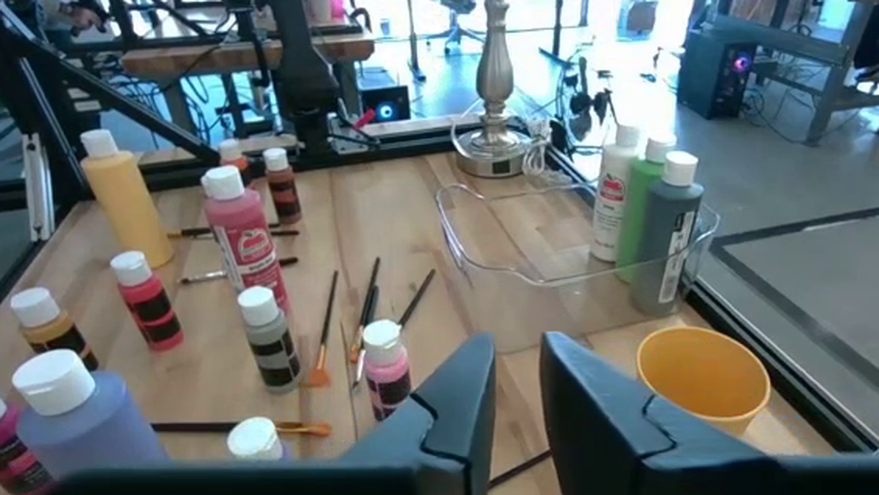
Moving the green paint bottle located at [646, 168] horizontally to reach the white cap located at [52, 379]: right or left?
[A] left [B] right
A
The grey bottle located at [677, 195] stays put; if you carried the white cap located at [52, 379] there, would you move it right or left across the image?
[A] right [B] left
A
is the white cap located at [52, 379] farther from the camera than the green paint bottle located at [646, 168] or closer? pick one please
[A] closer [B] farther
A
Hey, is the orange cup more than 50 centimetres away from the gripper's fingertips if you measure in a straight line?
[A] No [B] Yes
A
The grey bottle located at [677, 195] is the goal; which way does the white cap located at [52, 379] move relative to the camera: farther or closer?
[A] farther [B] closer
A
